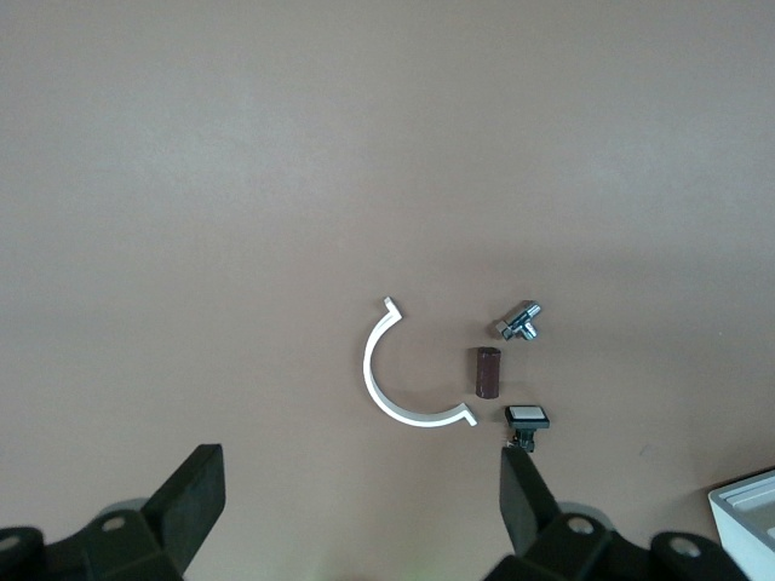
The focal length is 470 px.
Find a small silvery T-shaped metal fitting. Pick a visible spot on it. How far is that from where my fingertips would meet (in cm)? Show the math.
Where the fingertips would meet: pixel (361, 473), depth ≈ 16.4 cm
Small silvery T-shaped metal fitting: pixel (517, 323), depth ≈ 58.5 cm
Forward = object depth − fingertip depth = 58.5 − 16.4 = 42.1 cm
Right of the fingertips ≈ 16.8 cm
Down from the fingertips ≈ -2.7 cm
Total distance = √(forward² + right² + down²) = √(42.1² + 16.8² + (-2.7)²) = 45.4 cm
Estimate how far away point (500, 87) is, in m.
0.547
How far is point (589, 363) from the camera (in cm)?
61.5
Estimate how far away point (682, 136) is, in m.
0.560
